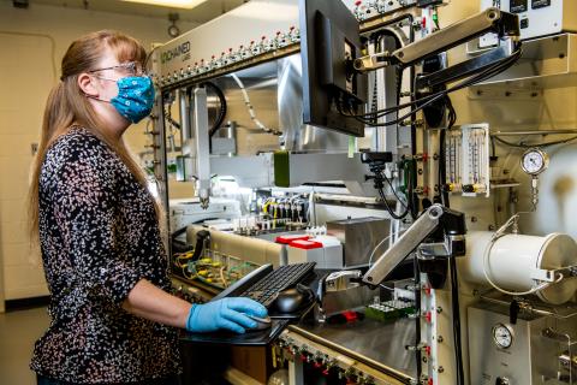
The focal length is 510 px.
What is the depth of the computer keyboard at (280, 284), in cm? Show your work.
Opposite edges: (240, 295), (315, 263)
True size ≈ 23.7 cm
Apparent size = √((315 - 240)² + (295 - 263)²) = 82 px
Distance from the camera = focal length · true size / apparent size = 510 · 23.7 / 82 = 147.4 cm
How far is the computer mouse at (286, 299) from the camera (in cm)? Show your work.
Opposite edges: (274, 301), (302, 301)
True size ≈ 7.1 cm
Apparent size = 302 - 274 = 28 px
Distance from the camera = focal length · true size / apparent size = 510 · 7.1 / 28 = 129.3 cm
